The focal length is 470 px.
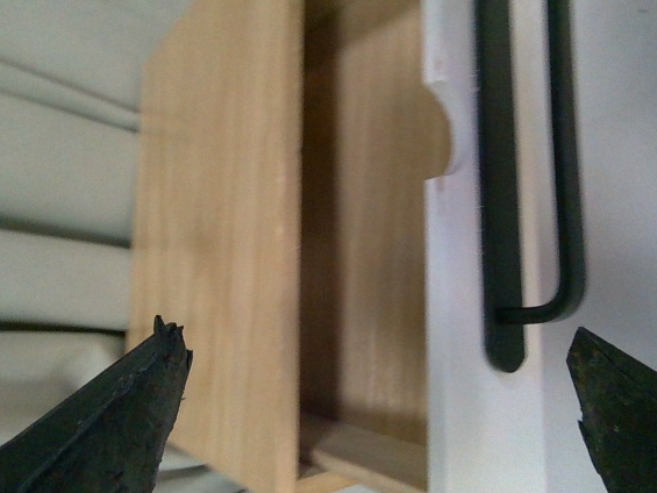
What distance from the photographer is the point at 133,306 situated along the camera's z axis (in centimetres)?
44.4

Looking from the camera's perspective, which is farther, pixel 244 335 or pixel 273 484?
pixel 244 335

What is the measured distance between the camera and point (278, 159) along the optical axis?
0.818 ft

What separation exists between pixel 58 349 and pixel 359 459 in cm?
30.6

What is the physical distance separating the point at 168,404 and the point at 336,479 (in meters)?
0.190

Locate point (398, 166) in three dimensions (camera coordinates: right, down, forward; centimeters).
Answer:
(4.5, -5.2, 30.3)

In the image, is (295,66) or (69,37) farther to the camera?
(69,37)

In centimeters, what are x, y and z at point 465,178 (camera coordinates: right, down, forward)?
(5.5, -2.7, 18.6)

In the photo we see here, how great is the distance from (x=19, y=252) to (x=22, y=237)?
1.4 centimetres

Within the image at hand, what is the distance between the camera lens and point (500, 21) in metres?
0.203

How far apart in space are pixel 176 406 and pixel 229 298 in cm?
18.8

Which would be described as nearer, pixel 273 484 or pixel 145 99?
pixel 273 484

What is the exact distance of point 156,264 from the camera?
0.396m

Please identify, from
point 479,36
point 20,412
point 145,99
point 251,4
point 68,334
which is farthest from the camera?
point 145,99

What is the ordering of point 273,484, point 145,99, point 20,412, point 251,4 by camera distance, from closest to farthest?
point 273,484 < point 251,4 < point 20,412 < point 145,99

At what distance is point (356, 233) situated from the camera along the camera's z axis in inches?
12.81

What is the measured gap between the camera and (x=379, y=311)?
301 mm

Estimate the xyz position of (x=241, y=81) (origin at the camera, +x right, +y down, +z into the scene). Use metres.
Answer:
(-0.056, -0.105, 0.298)

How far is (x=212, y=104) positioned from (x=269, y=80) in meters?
0.081

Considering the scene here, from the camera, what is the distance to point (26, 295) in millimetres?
394

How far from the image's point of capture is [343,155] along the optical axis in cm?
34.5

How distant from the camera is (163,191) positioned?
15.60 inches

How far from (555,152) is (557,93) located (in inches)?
0.88
